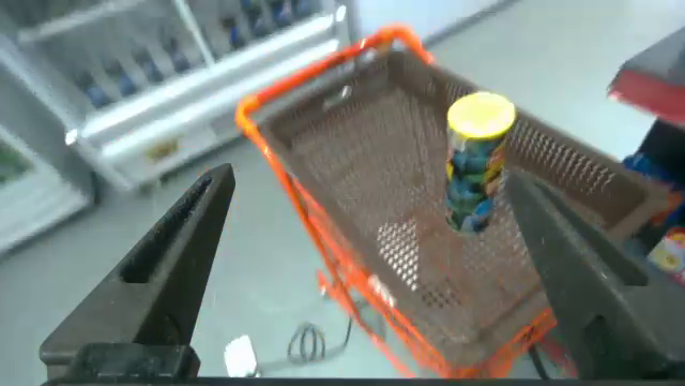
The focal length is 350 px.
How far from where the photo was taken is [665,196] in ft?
1.41

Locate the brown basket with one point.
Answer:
(320, 139)

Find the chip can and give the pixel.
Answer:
(477, 161)

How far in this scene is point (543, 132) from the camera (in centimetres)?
52.3
